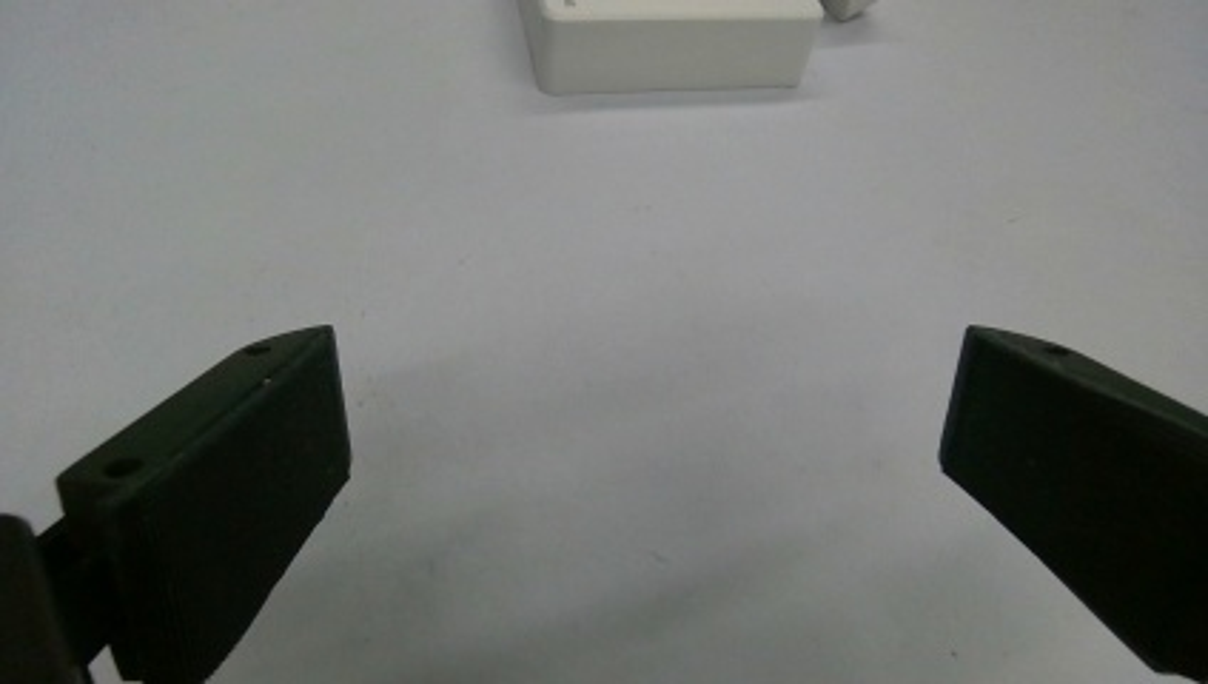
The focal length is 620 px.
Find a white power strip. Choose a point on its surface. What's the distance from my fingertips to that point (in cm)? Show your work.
Where the fingertips would meet: pixel (660, 377), depth: about 11.2 cm
White power strip: pixel (611, 47), depth: about 17.9 cm
Forward = object depth - fingertip depth = 17.9 - 11.2 = 6.7 cm
Right of the fingertips: about -0.8 cm
Down from the fingertips: about -9.2 cm
Total distance = sqrt(forward^2 + right^2 + down^2) = sqrt(6.7^2 + (-0.8)^2 + (-9.2)^2) = 11.4 cm
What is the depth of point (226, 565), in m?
0.064
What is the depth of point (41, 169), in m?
0.152
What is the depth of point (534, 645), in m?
0.108
